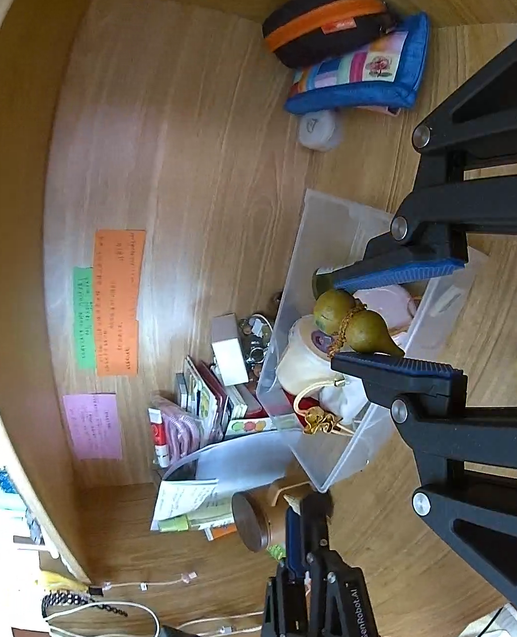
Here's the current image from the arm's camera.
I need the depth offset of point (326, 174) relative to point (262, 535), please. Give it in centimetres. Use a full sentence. In this image, point (326, 174) is behind point (262, 535) by roughly 6.9 centimeters.
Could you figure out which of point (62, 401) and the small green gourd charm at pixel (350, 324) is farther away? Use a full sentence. Of point (62, 401) and the small green gourd charm at pixel (350, 324), the one farther from the camera is point (62, 401).
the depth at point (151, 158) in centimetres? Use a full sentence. Point (151, 158) sits 31.4 centimeters from the camera.
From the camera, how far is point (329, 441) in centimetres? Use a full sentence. The camera is separated from point (329, 441) by 33.1 centimeters.
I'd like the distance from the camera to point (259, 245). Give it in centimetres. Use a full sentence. From the viewpoint of this photo, point (259, 245) is 42.3 centimeters away.
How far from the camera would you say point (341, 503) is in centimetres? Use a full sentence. Looking through the camera, point (341, 503) is about 34.2 centimeters away.
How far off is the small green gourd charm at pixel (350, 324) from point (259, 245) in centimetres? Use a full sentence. The 3D distance between point (259, 245) and the small green gourd charm at pixel (350, 324) comes to 33.2 centimeters.
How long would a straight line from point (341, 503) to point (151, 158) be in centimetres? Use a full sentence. A string stretched from point (341, 503) to point (151, 158) would measure 49.7 centimeters.
